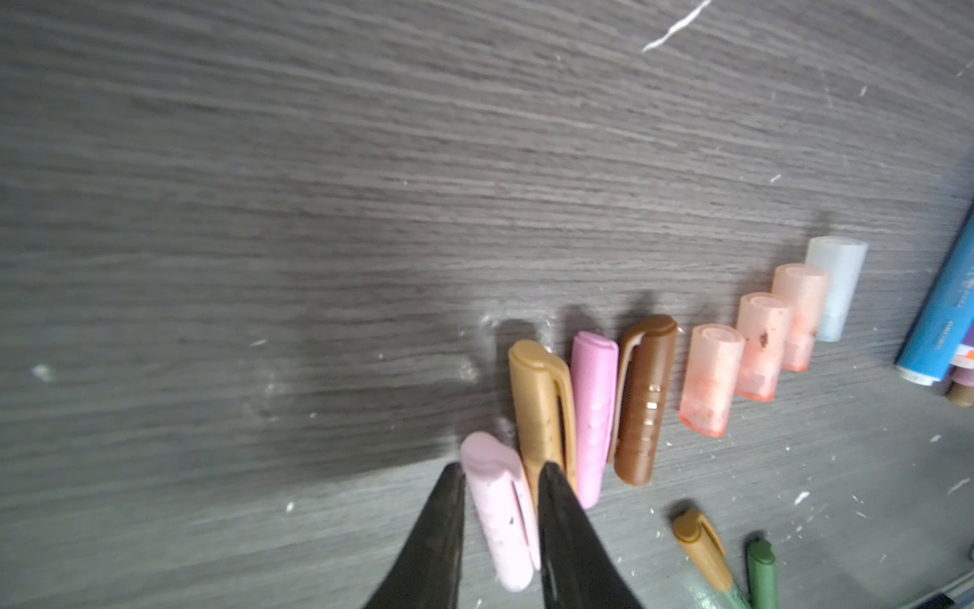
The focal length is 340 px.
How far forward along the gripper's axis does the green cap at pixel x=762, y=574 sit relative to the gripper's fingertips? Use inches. 1.5
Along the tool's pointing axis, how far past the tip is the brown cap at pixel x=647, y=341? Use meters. 0.026
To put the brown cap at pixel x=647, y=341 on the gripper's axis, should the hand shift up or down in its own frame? up
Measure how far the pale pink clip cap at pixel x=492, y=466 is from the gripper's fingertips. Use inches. 0.2
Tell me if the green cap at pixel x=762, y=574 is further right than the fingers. Yes
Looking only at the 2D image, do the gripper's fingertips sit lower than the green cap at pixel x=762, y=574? No
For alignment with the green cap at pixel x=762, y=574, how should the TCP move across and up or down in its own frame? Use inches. right by 5.7, down by 4.9
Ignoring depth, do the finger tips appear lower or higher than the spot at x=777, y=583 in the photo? Higher
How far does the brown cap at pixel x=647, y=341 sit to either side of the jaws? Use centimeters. right by 4.7
